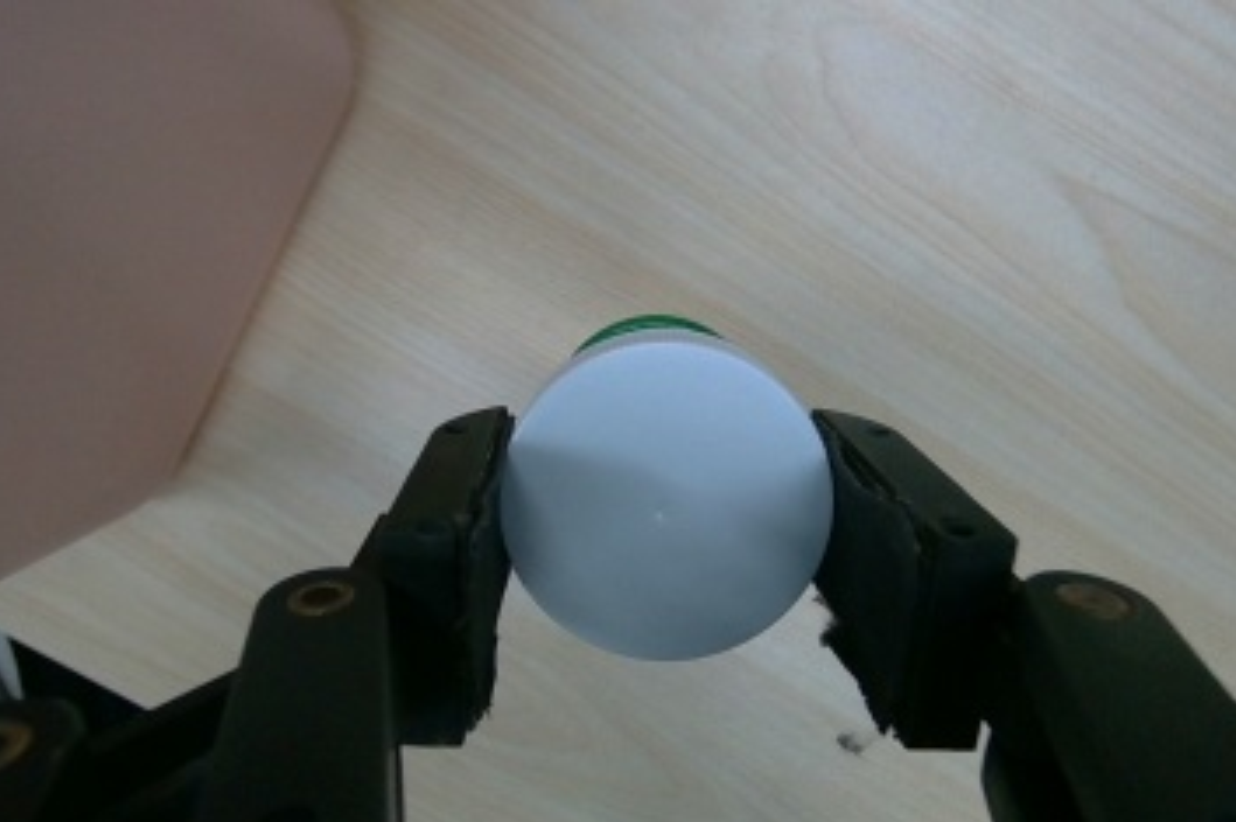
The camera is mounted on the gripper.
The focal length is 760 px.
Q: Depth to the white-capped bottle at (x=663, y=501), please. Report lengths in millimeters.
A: 89
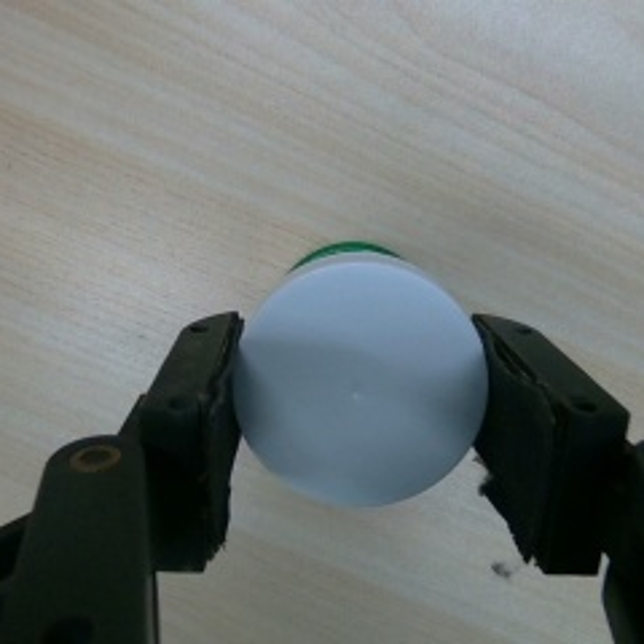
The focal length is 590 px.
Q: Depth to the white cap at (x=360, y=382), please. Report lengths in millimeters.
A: 88
